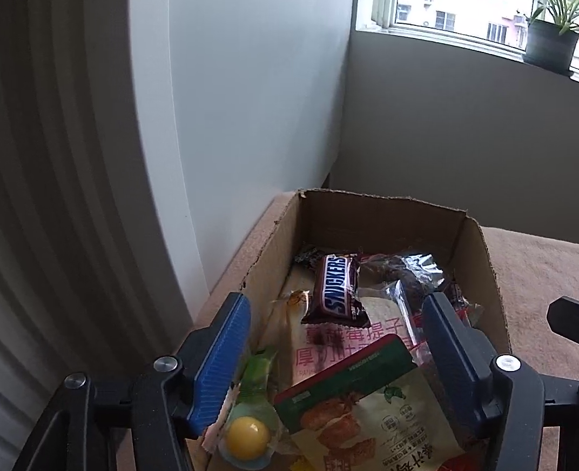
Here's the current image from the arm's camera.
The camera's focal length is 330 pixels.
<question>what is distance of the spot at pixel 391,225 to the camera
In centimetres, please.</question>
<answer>30.2</answer>
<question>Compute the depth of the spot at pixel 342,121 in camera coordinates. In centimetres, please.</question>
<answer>76.1</answer>
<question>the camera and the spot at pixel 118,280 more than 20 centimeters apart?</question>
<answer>yes</answer>
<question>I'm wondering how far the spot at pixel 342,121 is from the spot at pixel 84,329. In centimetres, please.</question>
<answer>69.0</answer>
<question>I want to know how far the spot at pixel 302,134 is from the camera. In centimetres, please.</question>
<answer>49.3</answer>
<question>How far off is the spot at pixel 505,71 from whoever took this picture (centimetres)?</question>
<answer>56.4</answer>
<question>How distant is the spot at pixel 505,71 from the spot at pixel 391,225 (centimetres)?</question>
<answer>58.5</answer>
